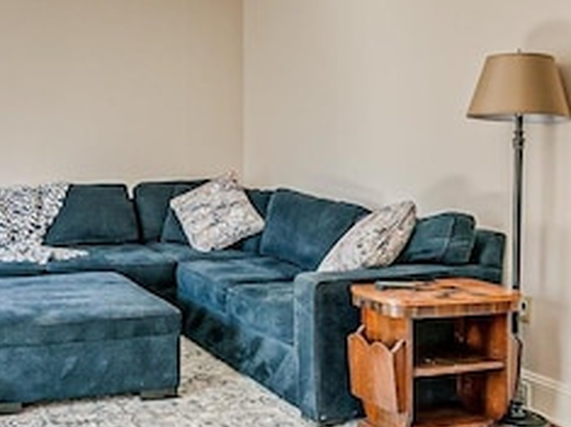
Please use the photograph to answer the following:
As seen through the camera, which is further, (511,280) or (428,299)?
(511,280)

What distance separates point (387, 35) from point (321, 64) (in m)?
0.65

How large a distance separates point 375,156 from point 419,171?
364mm

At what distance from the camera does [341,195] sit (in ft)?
15.1

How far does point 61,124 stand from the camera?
494cm

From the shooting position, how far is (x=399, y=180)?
4.15 meters

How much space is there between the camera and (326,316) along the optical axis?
9.98ft

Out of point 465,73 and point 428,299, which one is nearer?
point 428,299

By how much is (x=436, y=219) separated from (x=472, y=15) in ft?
3.15

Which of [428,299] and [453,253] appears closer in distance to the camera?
[428,299]

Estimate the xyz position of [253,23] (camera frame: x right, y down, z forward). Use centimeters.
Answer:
(-24, -141, 544)

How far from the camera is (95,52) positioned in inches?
198

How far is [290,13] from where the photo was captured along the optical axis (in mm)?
4994

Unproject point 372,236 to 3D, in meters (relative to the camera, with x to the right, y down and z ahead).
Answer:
(0.35, 0.09, 3.46)

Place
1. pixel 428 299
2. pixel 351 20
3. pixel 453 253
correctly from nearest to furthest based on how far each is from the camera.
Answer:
pixel 428 299, pixel 453 253, pixel 351 20

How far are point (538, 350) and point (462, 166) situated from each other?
86 cm

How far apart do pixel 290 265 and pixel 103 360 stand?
1.41 meters

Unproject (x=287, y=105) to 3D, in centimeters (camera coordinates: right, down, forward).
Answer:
(0, -74, 509)

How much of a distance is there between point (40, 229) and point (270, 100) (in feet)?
6.12

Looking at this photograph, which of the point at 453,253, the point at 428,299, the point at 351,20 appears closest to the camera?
the point at 428,299

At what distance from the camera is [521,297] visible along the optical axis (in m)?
3.19

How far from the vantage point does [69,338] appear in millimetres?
3018

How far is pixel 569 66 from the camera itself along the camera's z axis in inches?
127
